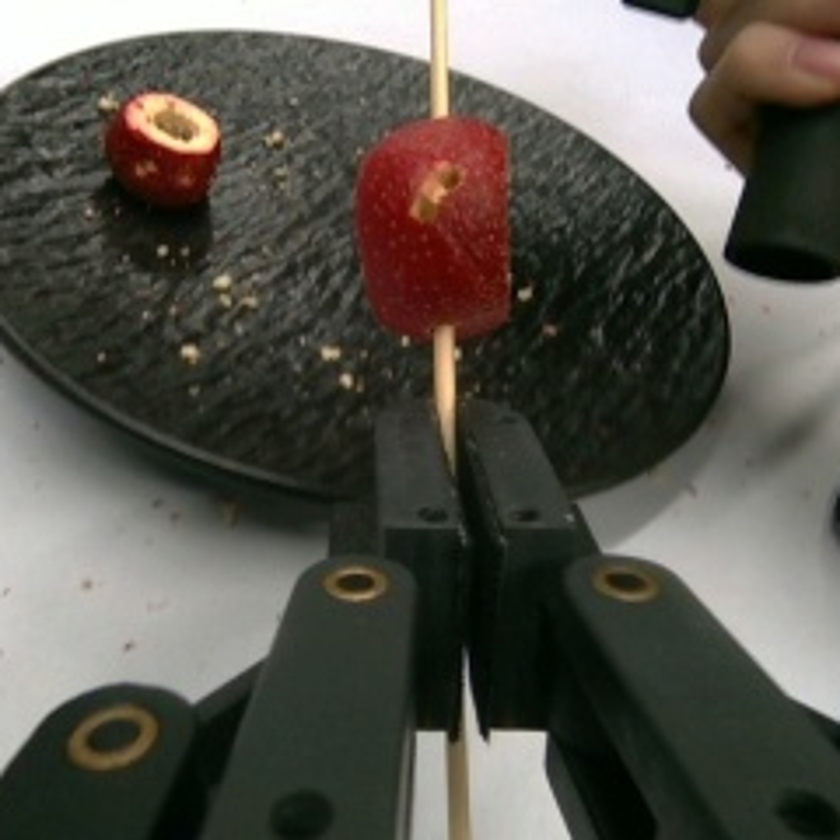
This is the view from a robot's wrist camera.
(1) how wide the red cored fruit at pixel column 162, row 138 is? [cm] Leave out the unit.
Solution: 2.7
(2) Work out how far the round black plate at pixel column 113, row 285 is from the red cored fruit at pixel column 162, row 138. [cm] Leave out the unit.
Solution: 4.4
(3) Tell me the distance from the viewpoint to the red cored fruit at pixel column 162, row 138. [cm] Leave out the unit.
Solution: 19.3
